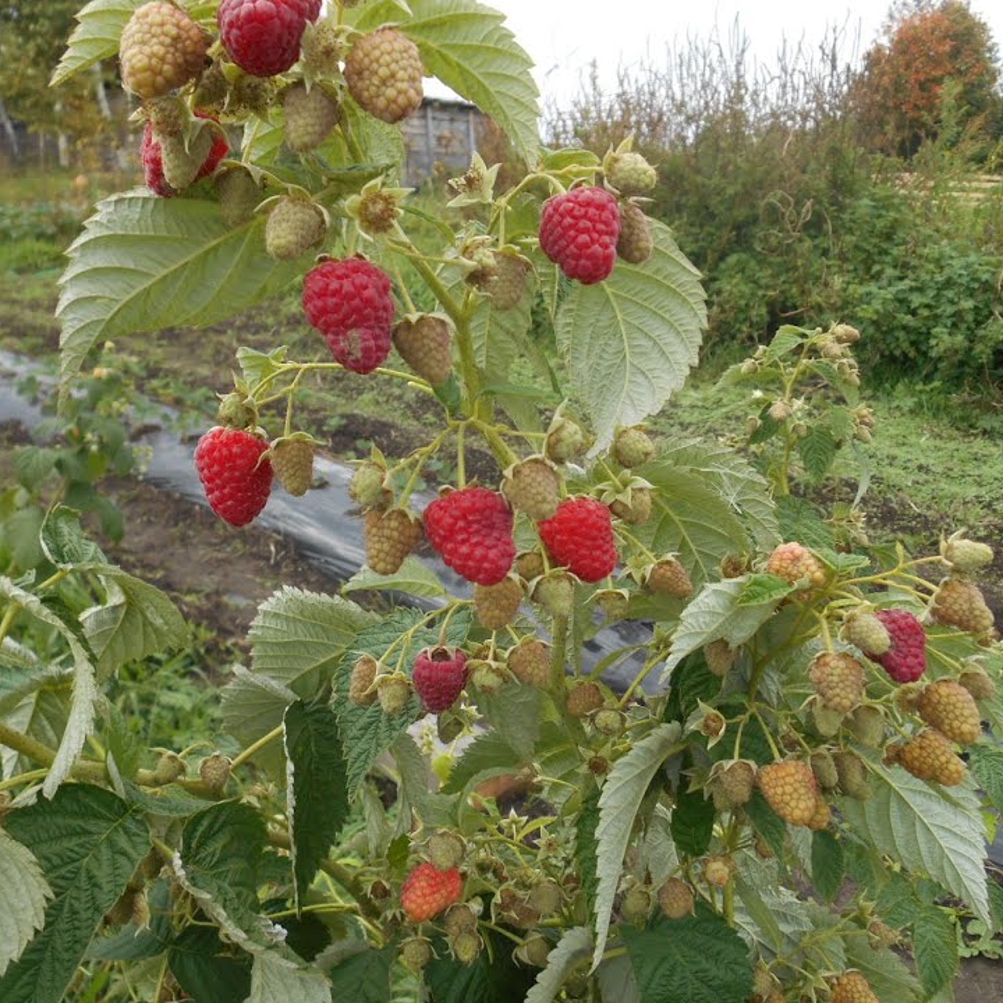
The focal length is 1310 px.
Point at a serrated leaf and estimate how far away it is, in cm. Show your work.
Location: (159, 272)
Edge pixels: (56, 305), (263, 241)
Apparent span = √((263 − 56)² + (305 − 241)²) = 217 px
Physical span ≈ 5.8 cm
Distance = focal length × physical span / apparent span = 1310 × 5.8 / 217 = 35.0 cm
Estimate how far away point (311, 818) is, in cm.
40.5
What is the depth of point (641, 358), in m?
0.387
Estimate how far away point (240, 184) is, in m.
0.335
